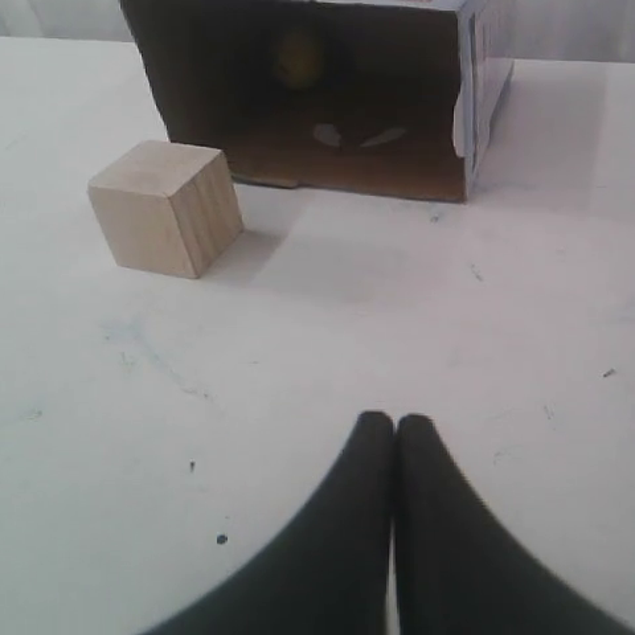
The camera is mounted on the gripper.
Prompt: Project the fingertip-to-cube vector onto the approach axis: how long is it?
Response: 27.3 centimetres

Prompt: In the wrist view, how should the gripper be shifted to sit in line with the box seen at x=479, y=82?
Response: right by 6.4 centimetres, up by 4.9 centimetres

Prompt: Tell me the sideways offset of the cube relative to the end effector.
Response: left by 12.6 centimetres

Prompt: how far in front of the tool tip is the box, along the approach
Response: 37.6 centimetres

